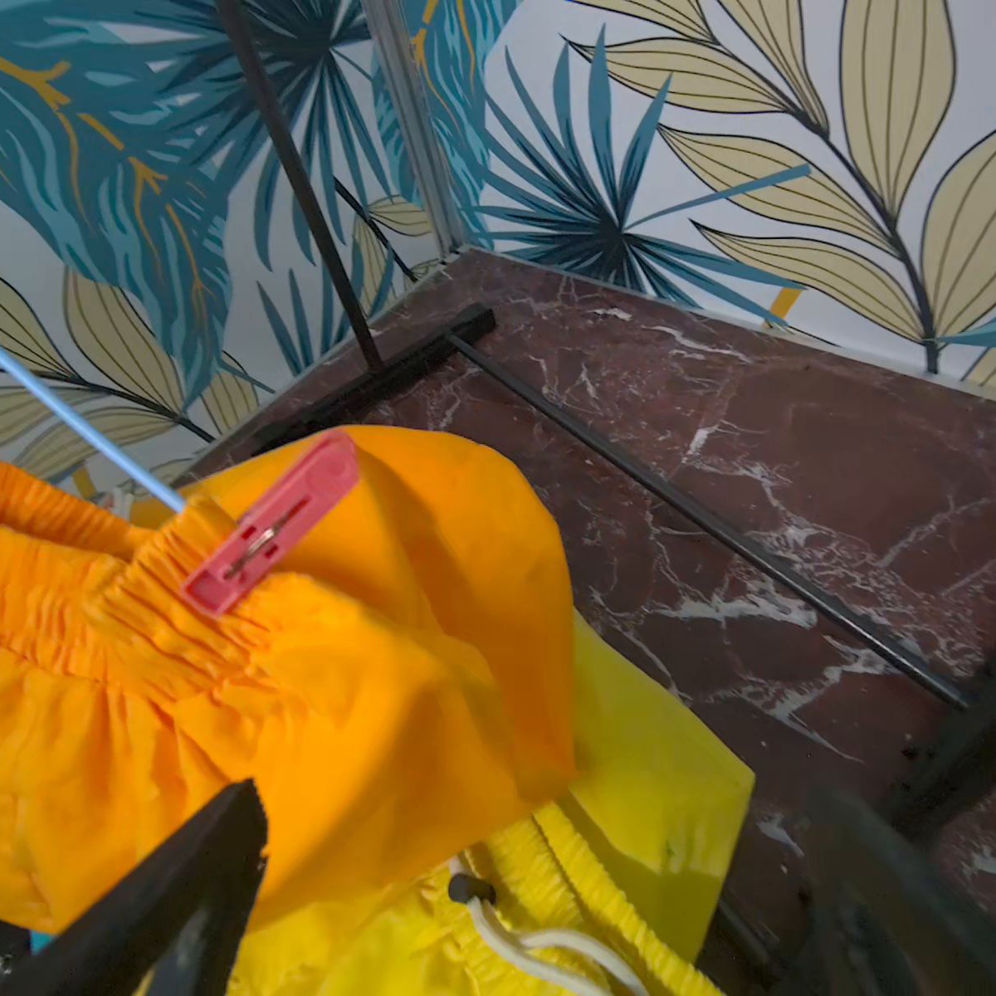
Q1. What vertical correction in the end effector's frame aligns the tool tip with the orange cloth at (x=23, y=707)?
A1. 2.4 inches down

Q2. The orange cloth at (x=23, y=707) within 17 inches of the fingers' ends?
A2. yes

